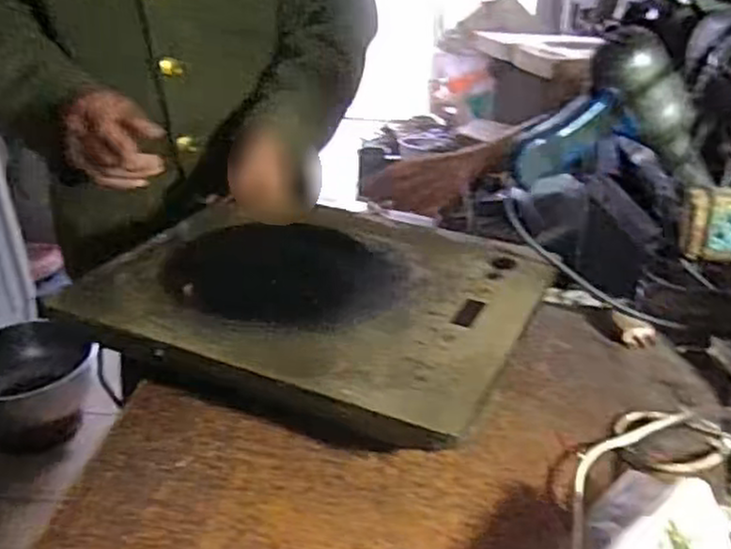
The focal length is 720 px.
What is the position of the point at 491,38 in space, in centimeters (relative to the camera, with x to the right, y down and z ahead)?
(39.6, -74.0, 225.2)

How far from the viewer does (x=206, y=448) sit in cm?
48.9

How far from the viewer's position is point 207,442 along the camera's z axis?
493 millimetres

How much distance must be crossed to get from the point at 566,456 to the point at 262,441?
0.690ft

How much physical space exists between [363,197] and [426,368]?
2.47m

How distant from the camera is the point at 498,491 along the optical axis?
47.0cm

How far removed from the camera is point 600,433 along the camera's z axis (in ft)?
1.70

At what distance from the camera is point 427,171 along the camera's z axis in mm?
2253

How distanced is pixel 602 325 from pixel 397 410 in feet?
0.87

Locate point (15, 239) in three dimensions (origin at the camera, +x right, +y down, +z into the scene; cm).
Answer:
(-84.8, -8.5, 174.2)

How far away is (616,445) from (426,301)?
172 mm

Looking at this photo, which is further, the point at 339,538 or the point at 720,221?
the point at 720,221

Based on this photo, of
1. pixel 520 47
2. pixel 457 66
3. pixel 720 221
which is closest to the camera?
pixel 720 221

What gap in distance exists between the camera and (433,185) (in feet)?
7.32

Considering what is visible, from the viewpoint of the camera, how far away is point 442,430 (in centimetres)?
43.6

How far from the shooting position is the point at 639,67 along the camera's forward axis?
0.57 metres

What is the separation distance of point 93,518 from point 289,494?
0.12 meters

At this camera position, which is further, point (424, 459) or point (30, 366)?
point (30, 366)

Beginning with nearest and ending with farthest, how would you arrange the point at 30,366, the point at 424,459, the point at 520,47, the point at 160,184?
1. the point at 424,459
2. the point at 160,184
3. the point at 30,366
4. the point at 520,47

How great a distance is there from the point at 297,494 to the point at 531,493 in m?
0.15

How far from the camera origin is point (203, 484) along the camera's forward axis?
0.46 meters

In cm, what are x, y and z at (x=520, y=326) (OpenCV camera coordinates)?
(11.5, 3.9, 53.5)

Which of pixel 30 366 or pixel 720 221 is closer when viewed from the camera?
pixel 720 221
